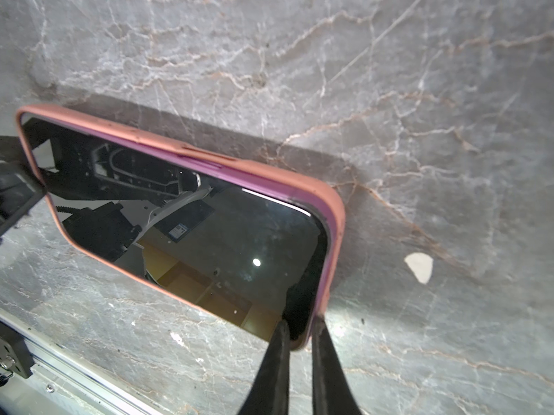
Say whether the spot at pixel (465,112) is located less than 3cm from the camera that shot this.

no

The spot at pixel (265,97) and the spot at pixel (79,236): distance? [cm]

12.7cm

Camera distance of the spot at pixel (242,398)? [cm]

16.7cm

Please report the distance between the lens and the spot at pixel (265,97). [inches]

3.1in

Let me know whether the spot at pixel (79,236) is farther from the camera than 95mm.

yes

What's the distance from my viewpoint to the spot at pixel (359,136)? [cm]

7.1cm

